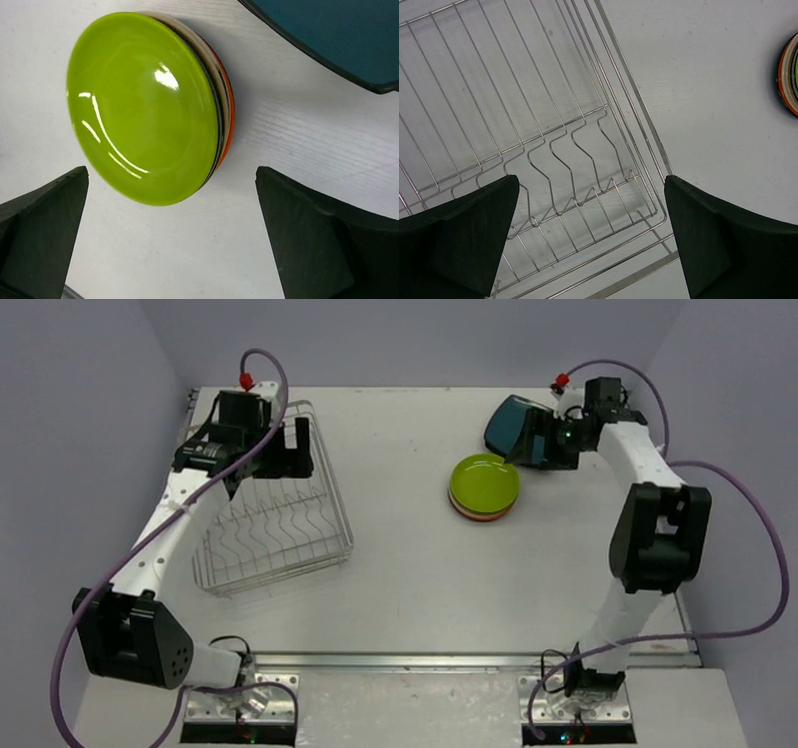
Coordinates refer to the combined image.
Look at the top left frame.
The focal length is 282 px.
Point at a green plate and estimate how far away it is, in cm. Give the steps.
Position in the image: (143, 106)
Opposite edges: (112, 13), (172, 203)
Size in the image = √((172 − 112)² + (203 − 13)²) = 199 px
Real size ≈ 14.5 cm
Depth = focal length × real size ÷ size in the image = 282 × 14.5 ÷ 199 = 20.5 cm
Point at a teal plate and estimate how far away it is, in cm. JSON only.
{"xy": [313, 7], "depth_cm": 16.0}
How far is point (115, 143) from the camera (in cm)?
24.2
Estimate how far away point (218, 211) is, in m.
0.27
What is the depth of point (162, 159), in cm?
22.1
